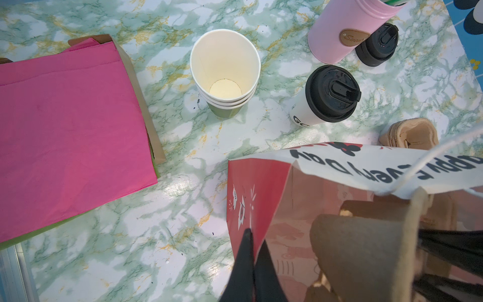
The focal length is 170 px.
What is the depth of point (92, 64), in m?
0.270
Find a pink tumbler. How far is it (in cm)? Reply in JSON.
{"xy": [348, 21], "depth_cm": 30.3}
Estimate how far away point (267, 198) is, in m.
0.085
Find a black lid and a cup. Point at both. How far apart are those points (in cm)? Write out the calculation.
Black lid: at (332, 92), depth ≈ 25.9 cm
Cup: at (225, 64), depth ≈ 27.1 cm
Gap across the image ≈ 17.2 cm
Depth gap = 27.1 - 25.9 = 1.2 cm
Total distance = sqrt(gap across the image^2 + depth gap^2) = sqrt(17.2^2 + 1.2^2) = 17.2 cm
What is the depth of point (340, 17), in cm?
31.1
